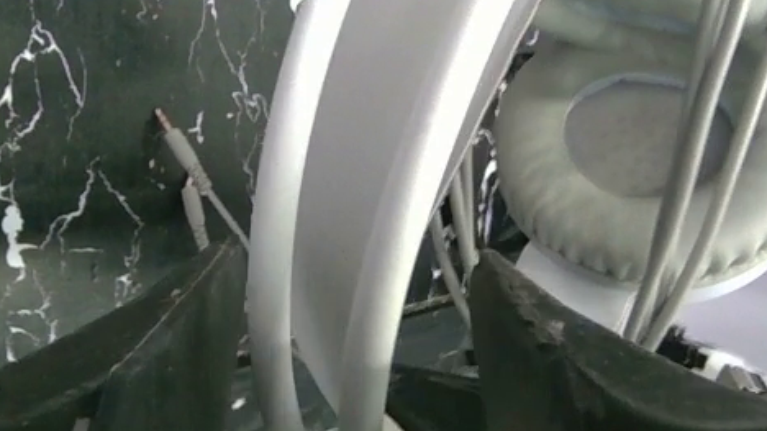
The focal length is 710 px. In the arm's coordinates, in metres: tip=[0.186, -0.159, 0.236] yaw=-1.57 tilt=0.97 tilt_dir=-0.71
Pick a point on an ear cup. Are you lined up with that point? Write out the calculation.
Ear cup: at (580, 207)
Going straight down, the gripper lands at: (2, 136)
Error right in the image: about 0.101 m
Error up in the image: about -0.008 m
Image right, in the arm's axes = (cos(yaw), sin(yaw)) = (cos(-1.57), sin(-1.57)) = (0.001, -1.000)
Image up, in the arm's axes = (-sin(yaw), cos(yaw)) = (1.000, 0.001)
Move = error right * image right + error up * image up = 0.101 * (0.001, -1.000) + (-0.008) * (1.000, 0.001) = (-0.008, -0.101) m
Target = tip + move = (0.186, -0.159) + (-0.008, -0.101) = (0.178, -0.260) m
Length of the move = sqrt((-0.008)^2 + (-0.101)^2) = 0.101 m
Lined up (within 0.02 m)? 0.101 >= 0.02, so no
